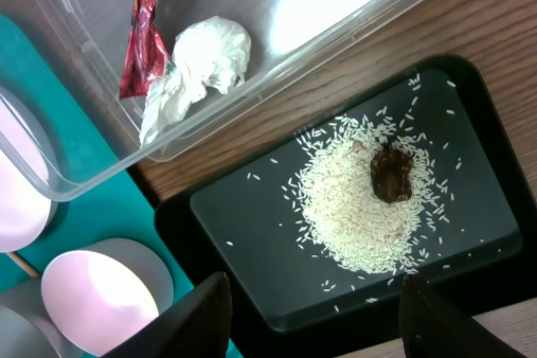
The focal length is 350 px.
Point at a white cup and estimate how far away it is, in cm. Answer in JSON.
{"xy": [106, 280], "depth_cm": 34.8}
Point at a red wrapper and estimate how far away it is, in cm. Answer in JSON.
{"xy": [148, 57], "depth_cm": 25.5}
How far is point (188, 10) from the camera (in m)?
0.266
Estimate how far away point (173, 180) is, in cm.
31.8
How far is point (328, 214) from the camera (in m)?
0.294
